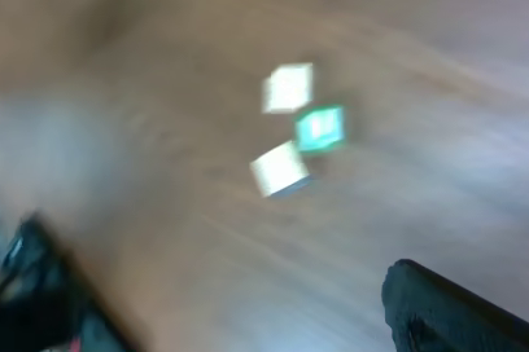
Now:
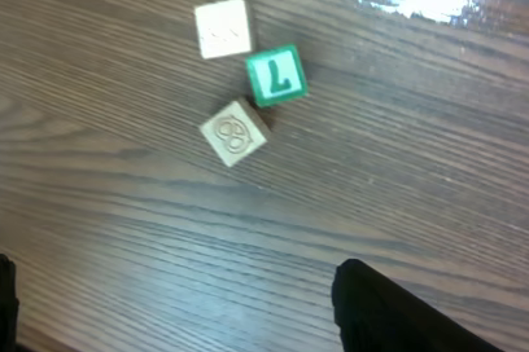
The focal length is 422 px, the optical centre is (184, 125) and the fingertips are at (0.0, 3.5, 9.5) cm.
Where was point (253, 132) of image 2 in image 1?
[292, 169]
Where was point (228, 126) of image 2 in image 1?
[275, 160]
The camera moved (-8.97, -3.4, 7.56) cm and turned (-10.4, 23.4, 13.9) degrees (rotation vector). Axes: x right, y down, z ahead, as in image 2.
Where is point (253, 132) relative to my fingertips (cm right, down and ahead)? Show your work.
Same point in image 1: (292, 169)
Lens distortion: small
Corrected for the turn = (292, 169) rotated by (10.4, -23.4, -13.9) degrees = (116, 86)
Parallax in x = 116 - 253 = -137 px
Pixels from centre = 116 - 184 = -68 px
Depth = (focal length × move right - pixels from centre × move ahead) / parallax = (422 × (-8.97) - (-68) × 7.56) / (-137) = (-3785.34 - (-514.08)) / (-137) = -3271.26 / (-137) = 23.9 cm
Right of the camera = (x - centre x) × depth / focal length = (253 - 184) × 23.9 / 422 = 3.9 cm
Down from the camera = (y - centre y) × depth / focal length = (132 - 125) × 23.9 / 422 = 0.4 cm
Offset = (right, down, depth) - fingertips = (3.9, 0.4, 23.9) - (0.0, 3.5, 9.5) = (3.9, -3.1, 14.4) cm
Would closing now pinch that exact spot? no
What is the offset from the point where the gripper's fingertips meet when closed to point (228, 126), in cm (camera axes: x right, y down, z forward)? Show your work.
Same point in image 1: (275, 160)
Lens distortion: small
Corrected for the turn = (275, 160) rotated by (10.4, -23.4, -13.9) degrees = (98, 81)
Parallax in x = 98 - 228 = -130 px
Pixels from centre = 98 - 184 = -86 px
Depth = (focal length × move right - pixels from centre × move ahead) / parallax = (422 × (-8.97) - (-86) × 7.56) / (-130) = (-3785.34 - (-650.16)) / (-130) = -3135.18 / (-130) = 24.1 cm
Right of the camera = (x - centre x) × depth / focal length = (228 - 184) × 24.1 / 422 = 2.5 cm
Down from the camera = (y - centre y) × depth / focal length = (126 - 125) × 24.1 / 422 = 0.1 cm
Offset = (right, down, depth) - fingertips = (2.5, 0.1, 24.1) - (0.0, 3.5, 9.5) = (2.5, -3.4, 14.6) cm
Would closing now pinch that exact spot? no
